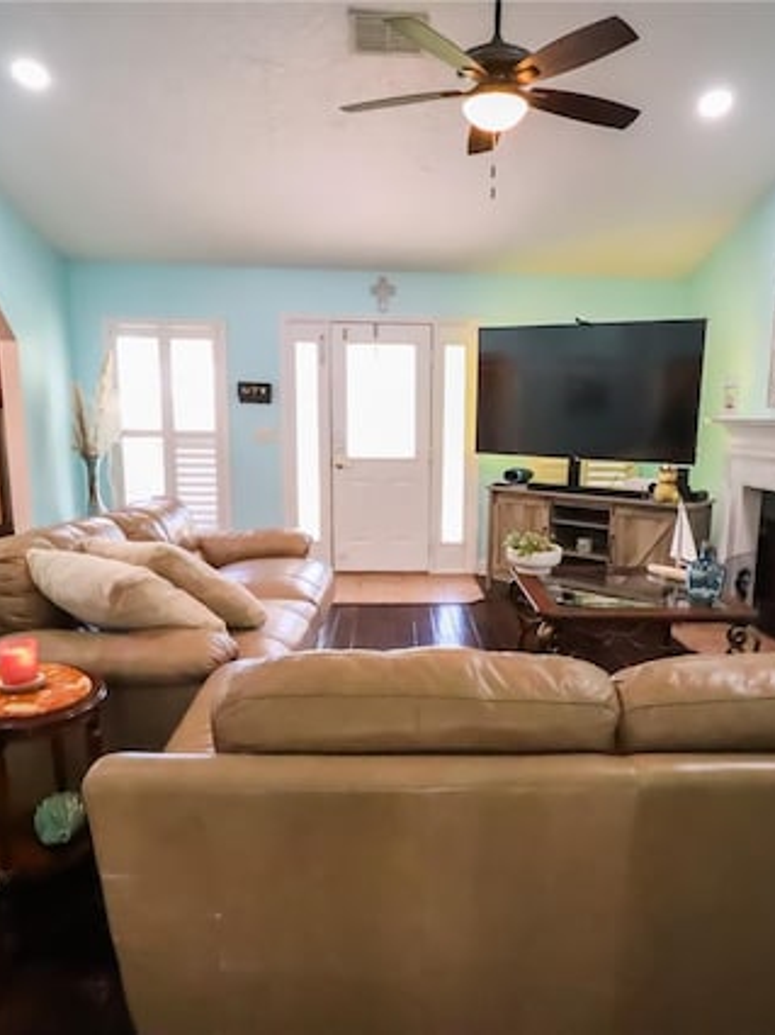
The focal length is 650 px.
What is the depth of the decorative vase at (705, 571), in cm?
295.1
